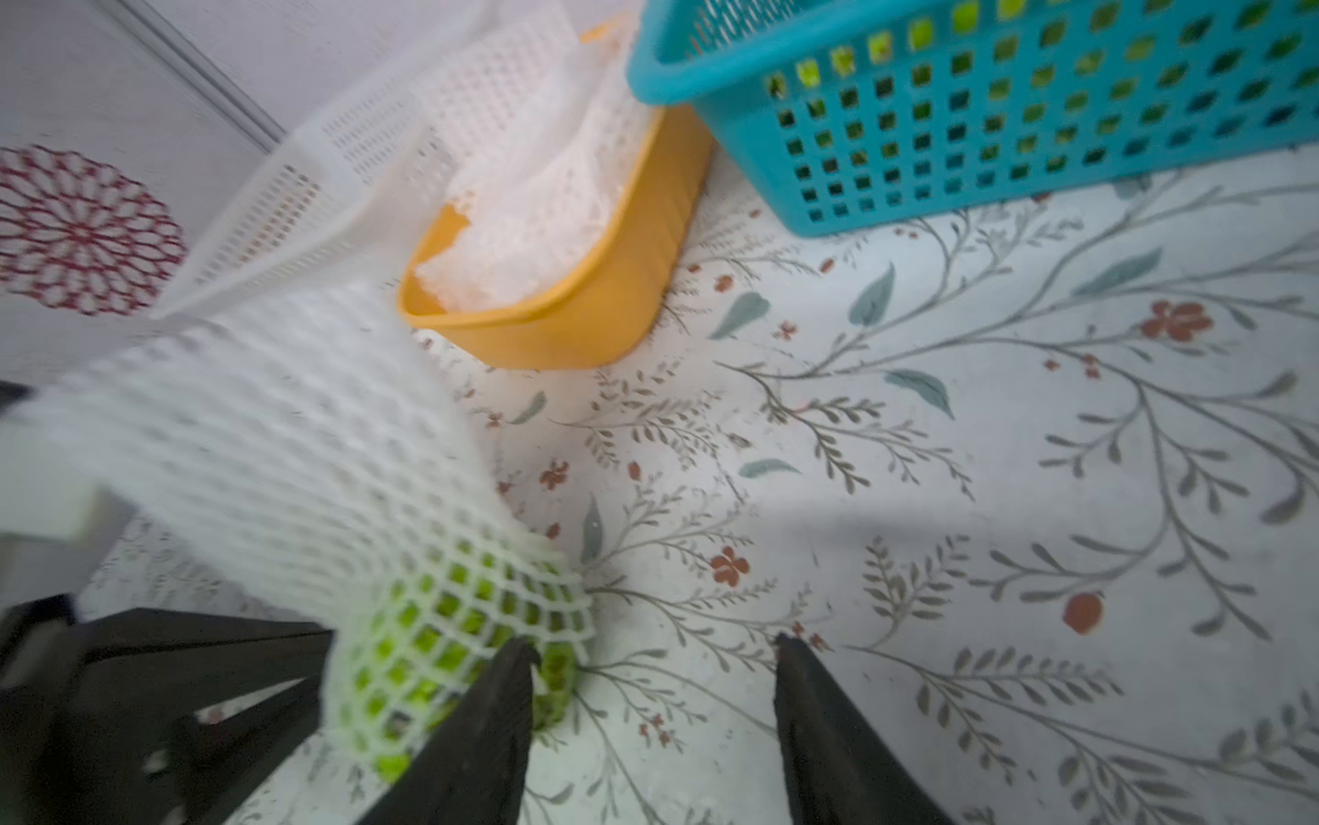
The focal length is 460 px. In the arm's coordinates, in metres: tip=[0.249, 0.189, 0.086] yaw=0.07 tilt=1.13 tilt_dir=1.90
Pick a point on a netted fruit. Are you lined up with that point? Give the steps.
Netted fruit: at (427, 644)
Going straight down, the gripper lands at: (771, 696)
Offset right in the picture ≈ -0.070 m
Offset up in the picture ≈ 0.008 m
Picture right, in the arm's axes = (cos(yaw), sin(yaw)) = (cos(0.07), sin(0.07)) = (0.998, 0.070)
Picture up, in the arm's axes = (-sin(yaw), cos(yaw)) = (-0.070, 0.998)
Move = offset right × picture right + offset up × picture up = -0.070 × (0.998, 0.070) + 0.008 × (-0.070, 0.998) = (-0.070, 0.003) m
New position = tip + move = (0.249, 0.189) + (-0.070, 0.003) = (0.179, 0.192) m
Distance to move = √((-0.070)² + 0.003²) = 0.070 m
Lined up (within 0.02 m)? 0.070 ≥ 0.02, so no
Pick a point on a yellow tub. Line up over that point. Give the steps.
Yellow tub: at (592, 314)
Going straight down, the gripper lands at: (771, 696)
Offset right in the picture ≈ -0.053 m
Offset up in the picture ≈ 0.145 m
Picture right, in the arm's axes = (cos(yaw), sin(yaw)) = (cos(0.07), sin(0.07)) = (0.998, 0.070)
Picture up, in the arm's axes = (-sin(yaw), cos(yaw)) = (-0.070, 0.998)
Move = offset right × picture right + offset up × picture up = -0.053 × (0.998, 0.070) + 0.145 × (-0.070, 0.998) = (-0.063, 0.141) m
New position = tip + move = (0.249, 0.189) + (-0.063, 0.141) = (0.186, 0.330) m
Distance to move = √((-0.063)² + 0.141²) = 0.154 m
Lined up to begin with (within 0.02 m)? 0.154 ≥ 0.02, so no
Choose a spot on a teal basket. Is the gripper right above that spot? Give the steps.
Teal basket: at (1001, 142)
Going straight down, the gripper lands at: (771, 696)
Offset right in the picture ≈ 0.118 m
Offset up in the picture ≈ 0.156 m
Picture right, in the arm's axes = (cos(yaw), sin(yaw)) = (cos(0.07), sin(0.07)) = (0.998, 0.070)
Picture up, in the arm's axes = (-sin(yaw), cos(yaw)) = (-0.070, 0.998)
Move = offset right × picture right + offset up × picture up = 0.118 × (0.998, 0.070) + 0.156 × (-0.070, 0.998) = (0.107, 0.164) m
New position = tip + move = (0.249, 0.189) + (0.107, 0.164) = (0.356, 0.353) m
Distance to move = √(0.107² + 0.164²) = 0.196 m
Lined up (within 0.02 m)? 0.196 ≥ 0.02, so no
